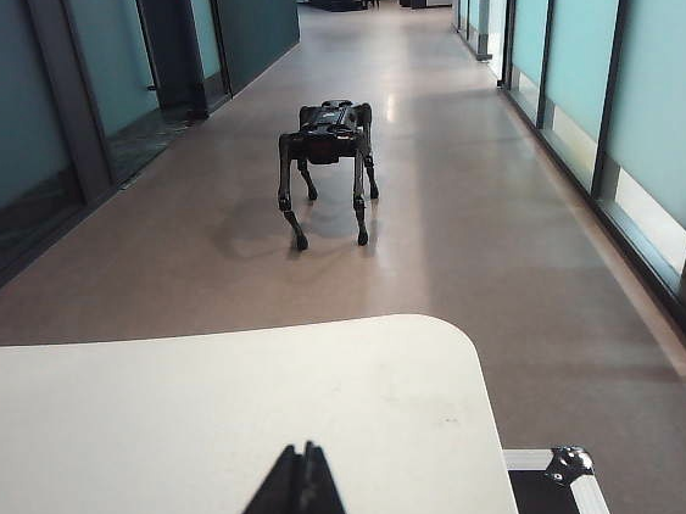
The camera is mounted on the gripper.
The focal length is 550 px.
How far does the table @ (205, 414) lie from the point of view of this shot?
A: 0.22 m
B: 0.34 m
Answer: B
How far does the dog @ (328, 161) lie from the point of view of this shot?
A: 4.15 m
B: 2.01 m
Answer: B
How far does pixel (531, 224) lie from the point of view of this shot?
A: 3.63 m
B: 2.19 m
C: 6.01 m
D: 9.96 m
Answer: B
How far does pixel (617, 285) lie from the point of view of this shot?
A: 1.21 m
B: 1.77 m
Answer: B
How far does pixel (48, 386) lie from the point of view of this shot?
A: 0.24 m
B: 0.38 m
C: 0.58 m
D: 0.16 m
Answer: B
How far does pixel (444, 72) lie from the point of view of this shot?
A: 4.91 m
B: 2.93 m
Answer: A
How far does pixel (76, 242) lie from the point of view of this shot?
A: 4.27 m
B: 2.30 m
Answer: B
